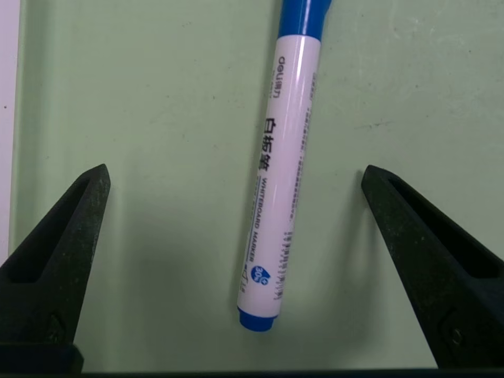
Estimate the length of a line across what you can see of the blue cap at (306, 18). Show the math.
True size ≈ 1.4 cm
Edges: (280, 16), (323, 20)
Size in the image = √((323 - 280)² + (20 - 16)²) = 43 px
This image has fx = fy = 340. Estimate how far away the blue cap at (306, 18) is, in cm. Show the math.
Depth = focal length · true size / size in the image = 340 · 1.4 / 43 = 11.1 cm
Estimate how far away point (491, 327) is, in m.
0.065
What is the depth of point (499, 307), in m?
0.066
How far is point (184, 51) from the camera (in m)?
0.130
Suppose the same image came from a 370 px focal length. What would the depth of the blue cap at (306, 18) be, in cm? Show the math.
Depth = focal length · true size / size in the image = 370 · 1.4 / 43 = 12.0 cm
